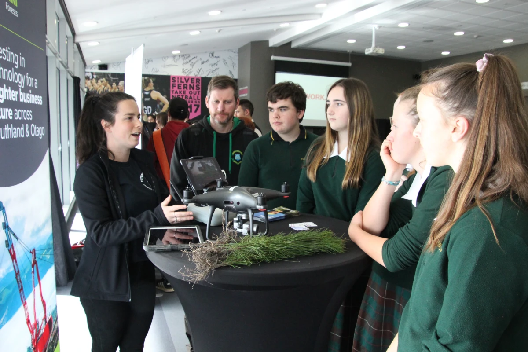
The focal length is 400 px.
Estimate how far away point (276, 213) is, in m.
1.80
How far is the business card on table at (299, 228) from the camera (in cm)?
155.8
